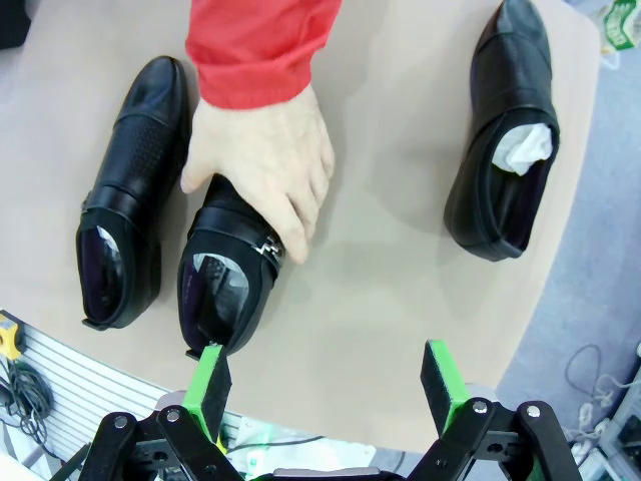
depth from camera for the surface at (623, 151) About 112.0 centimeters
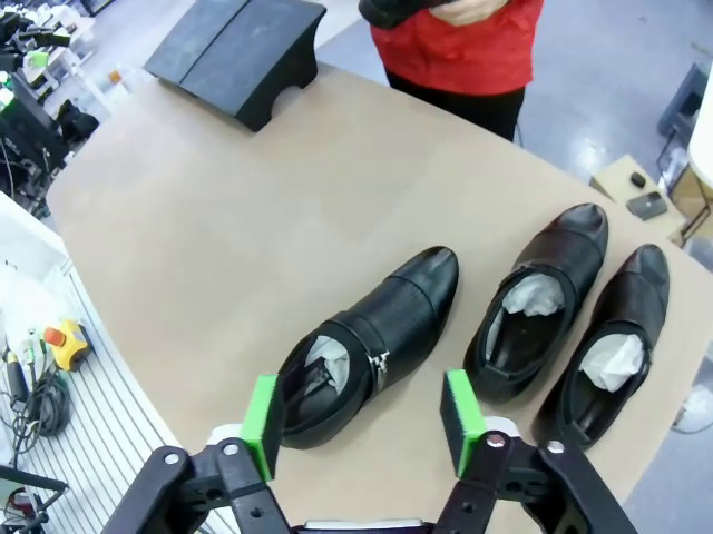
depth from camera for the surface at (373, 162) About 56.0 centimeters
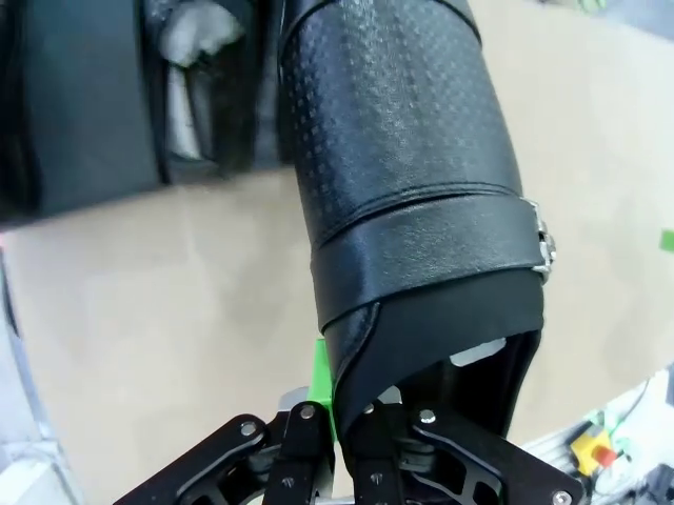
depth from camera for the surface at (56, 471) About 109.6 centimeters
